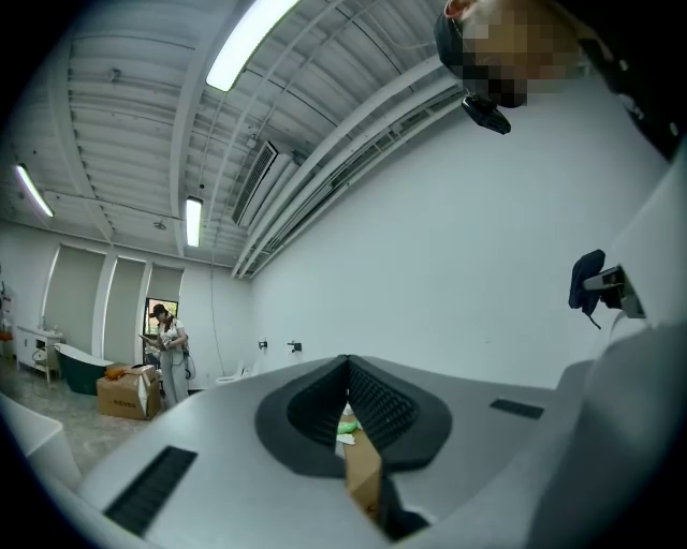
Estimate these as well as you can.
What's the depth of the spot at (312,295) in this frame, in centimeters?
165.1 centimeters
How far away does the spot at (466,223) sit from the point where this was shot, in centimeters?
75.2 centimeters
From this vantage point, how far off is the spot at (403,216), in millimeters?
1051 millimeters
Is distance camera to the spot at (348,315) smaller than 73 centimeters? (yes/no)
No
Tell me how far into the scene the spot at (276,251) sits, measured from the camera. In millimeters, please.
2396 millimeters
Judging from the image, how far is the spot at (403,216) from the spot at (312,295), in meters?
1.130 meters
